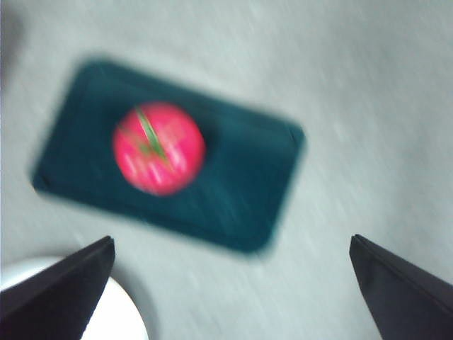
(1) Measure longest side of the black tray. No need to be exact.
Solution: Tip to tip, the black tray measures about 25 cm.
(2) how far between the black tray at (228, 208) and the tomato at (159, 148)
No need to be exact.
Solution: The estimated distance from the tomato at (159, 148) to the black tray at (228, 208) is 11 cm.
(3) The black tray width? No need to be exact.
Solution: The width of the black tray is 15 cm.
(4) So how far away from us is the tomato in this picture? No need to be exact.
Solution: Looking through the camera, the tomato is about 28 cm away.
